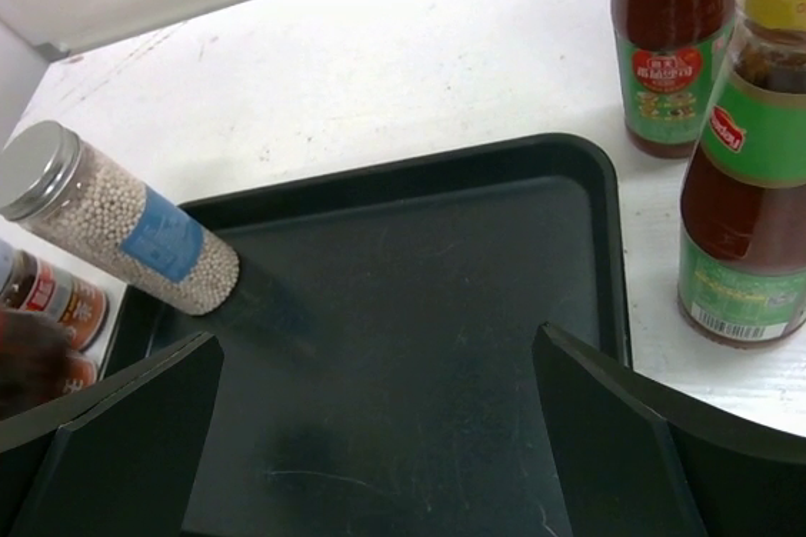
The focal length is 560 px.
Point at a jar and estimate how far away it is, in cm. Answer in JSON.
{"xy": [53, 183], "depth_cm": 28.7}
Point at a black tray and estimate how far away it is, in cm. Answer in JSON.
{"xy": [377, 462], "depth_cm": 30.0}
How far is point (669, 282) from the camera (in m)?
0.28
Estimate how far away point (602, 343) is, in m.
0.28
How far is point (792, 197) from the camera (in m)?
0.15
